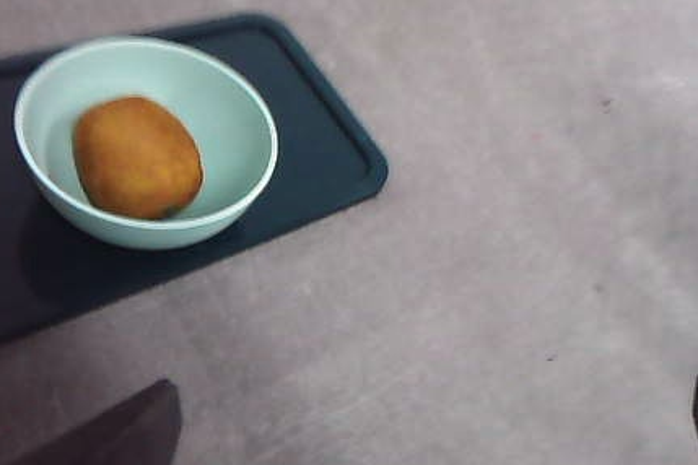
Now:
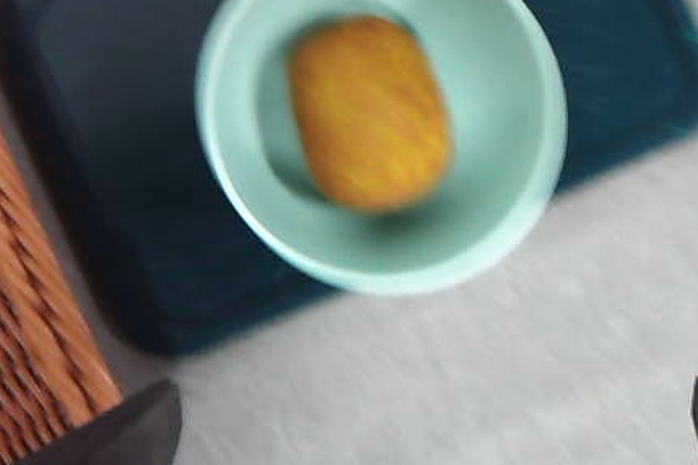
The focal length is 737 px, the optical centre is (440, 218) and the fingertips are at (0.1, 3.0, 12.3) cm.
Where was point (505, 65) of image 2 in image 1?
[240, 128]
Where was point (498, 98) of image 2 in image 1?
[238, 150]
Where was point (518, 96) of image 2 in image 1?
[251, 144]
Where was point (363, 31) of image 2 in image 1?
[133, 100]
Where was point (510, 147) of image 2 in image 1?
[247, 172]
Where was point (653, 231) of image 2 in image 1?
[356, 251]
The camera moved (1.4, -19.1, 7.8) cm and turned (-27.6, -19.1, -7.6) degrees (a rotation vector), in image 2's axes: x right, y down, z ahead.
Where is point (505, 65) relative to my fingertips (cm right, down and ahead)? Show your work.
Match in image 1: (240, 128)
Lens distortion: small
With the camera's turn undone = (240, 128) rotated by (27.6, 19.1, 7.6) degrees = (523, -296)
Shift in y = -296 - 65 = -361 px
Pixels from centre = -296 - 218 = -514 px
Depth = (focal length * move down - pixels from centre * move ahead) / shift = (737 * (-19.1) - (-514) * 7.8) / (-361) = (-14076.7 - (-4009.2)) / (-361) = -10067.5 / (-361) = 27.9 cm
Right of the camera = (x - centre x) * depth / focal length = (505 - 440) * 27.9 / 737 = 2.5 cm
Down from the camera = (y - centre y) * depth / focal length = (65 - 218) * 27.9 / 737 = -5.8 cm
From the fingertips = (right, down, depth) - fingertips = (2.5, -5.8, 27.9) - (0.1, 3.0, 12.3) = (2.4, -8.8, 15.6) cm
If I closed now, would that point be between the fingertips? no
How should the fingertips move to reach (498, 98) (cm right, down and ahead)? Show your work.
Match in image 1: (238, 150)
Lens distortion: small
With the camera's turn undone = (238, 150) rotated by (27.6, 19.1, 7.6) degrees = (518, -265)
Shift in y = -265 - 98 = -363 px
Pixels from centre = -265 - 218 = -483 px
Depth = (focal length * move down - pixels from centre * move ahead) / shift = (737 * (-19.1) - (-483) * 7.8) / (-363) = (-14076.7 - (-3767.4)) / (-363) = -10309.3 / (-363) = 28.4 cm
Right of the camera = (x - centre x) * depth / focal length = (498 - 440) * 28.4 / 737 = 2.2 cm
Down from the camera = (y - centre y) * depth / focal length = (98 - 218) * 28.4 / 737 = -4.6 cm
From the fingertips = (right, down, depth) - fingertips = (2.2, -4.6, 28.4) - (0.1, 3.0, 12.3) = (2.1, -7.6, 16.1) cm
If I closed now, would that point be between the fingertips? no
